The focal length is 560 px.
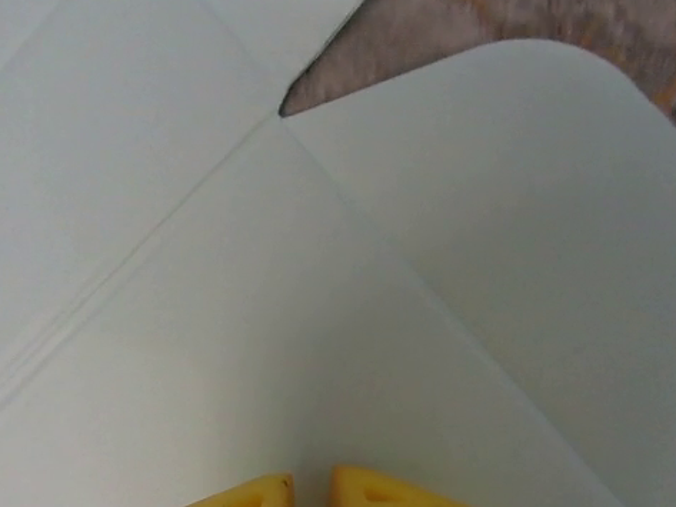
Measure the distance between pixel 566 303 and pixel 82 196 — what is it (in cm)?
8.3

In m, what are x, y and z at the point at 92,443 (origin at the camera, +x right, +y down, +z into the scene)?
(-0.046, 0.035, 0.099)

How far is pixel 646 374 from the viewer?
8.7 cm

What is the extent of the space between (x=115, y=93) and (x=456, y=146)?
5.7cm

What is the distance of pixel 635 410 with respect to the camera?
87 millimetres

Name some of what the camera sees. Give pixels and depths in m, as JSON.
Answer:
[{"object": "card", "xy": [206, 303], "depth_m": 0.095}]

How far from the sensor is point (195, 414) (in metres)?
0.096

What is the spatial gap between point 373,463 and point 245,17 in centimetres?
7.6

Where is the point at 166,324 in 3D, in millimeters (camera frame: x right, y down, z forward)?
(-30, 13, 96)

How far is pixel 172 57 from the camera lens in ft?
0.304

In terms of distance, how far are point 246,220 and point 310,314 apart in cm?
1.9

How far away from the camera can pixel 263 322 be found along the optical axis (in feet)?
0.307

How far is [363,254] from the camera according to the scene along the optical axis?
0.091 m

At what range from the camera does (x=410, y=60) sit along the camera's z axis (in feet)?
0.289

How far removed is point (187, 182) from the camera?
3.69 inches
